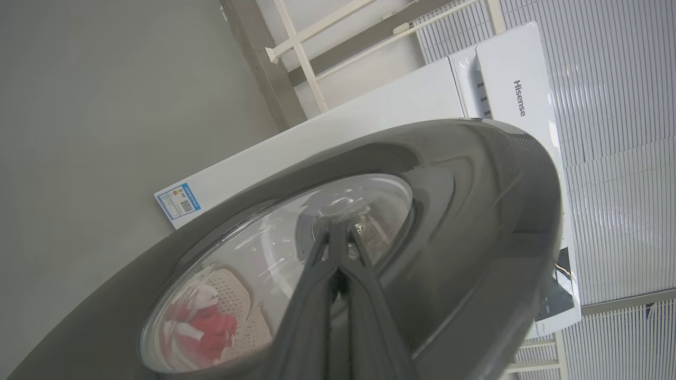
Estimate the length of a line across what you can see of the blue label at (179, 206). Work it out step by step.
True size ≈ 6.9 cm
Endpoints: (171, 188), (184, 216)
Size in the image = sqrt((184 - 171)^2 + (216 - 188)^2) = 31 px
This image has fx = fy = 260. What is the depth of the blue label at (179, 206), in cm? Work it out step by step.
Depth = focal length * true size / size in the image = 260 * 6.9 / 31 = 57.9 cm
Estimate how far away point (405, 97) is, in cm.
42.9
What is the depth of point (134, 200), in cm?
56.5
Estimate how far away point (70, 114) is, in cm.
46.7
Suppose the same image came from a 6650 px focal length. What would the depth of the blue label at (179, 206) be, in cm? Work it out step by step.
Depth = focal length * true size / size in the image = 6650 * 6.9 / 31 = 1480.2 cm
